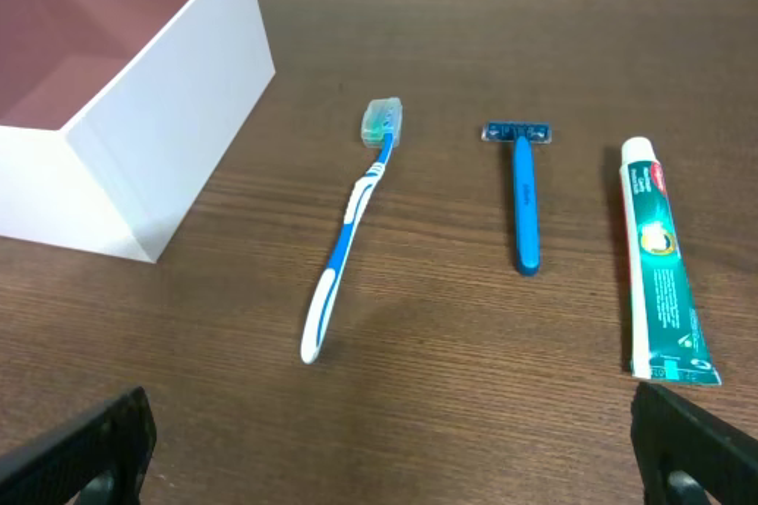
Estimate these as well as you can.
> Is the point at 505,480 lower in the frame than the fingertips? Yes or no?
yes
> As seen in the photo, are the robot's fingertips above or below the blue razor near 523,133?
below
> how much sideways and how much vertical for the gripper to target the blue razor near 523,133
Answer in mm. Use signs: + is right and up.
[+90, +6]
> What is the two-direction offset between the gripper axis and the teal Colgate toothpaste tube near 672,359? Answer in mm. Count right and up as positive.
[+127, -62]
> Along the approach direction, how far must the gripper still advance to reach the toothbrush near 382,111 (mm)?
259
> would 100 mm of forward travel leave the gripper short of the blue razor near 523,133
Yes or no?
yes
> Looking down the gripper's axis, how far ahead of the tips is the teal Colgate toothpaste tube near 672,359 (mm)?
95
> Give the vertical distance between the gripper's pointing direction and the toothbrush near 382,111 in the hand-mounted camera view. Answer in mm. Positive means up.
+16
